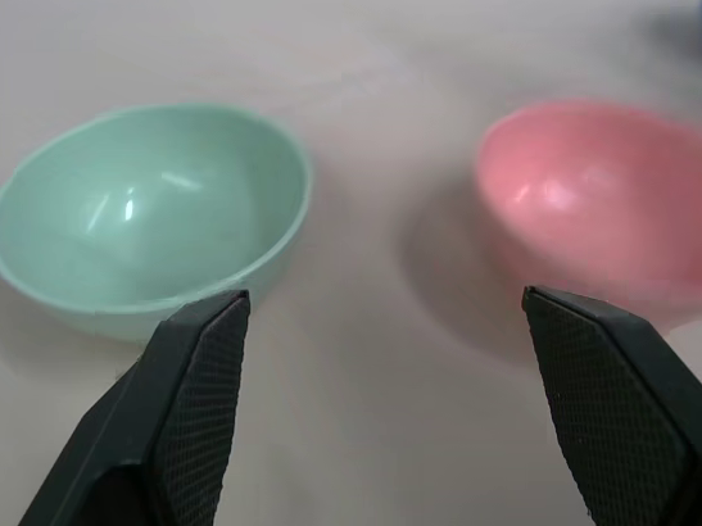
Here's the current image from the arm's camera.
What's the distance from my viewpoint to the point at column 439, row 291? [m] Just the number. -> 0.250
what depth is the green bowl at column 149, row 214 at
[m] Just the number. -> 0.270
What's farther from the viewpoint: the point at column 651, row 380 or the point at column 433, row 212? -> point at column 433, row 212
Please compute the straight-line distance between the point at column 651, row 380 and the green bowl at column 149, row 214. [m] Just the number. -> 0.254
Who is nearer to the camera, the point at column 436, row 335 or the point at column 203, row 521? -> point at column 203, row 521
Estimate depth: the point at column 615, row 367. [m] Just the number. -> 0.071
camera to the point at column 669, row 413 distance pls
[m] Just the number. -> 0.061
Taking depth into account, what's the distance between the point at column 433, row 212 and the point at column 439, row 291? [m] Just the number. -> 0.056
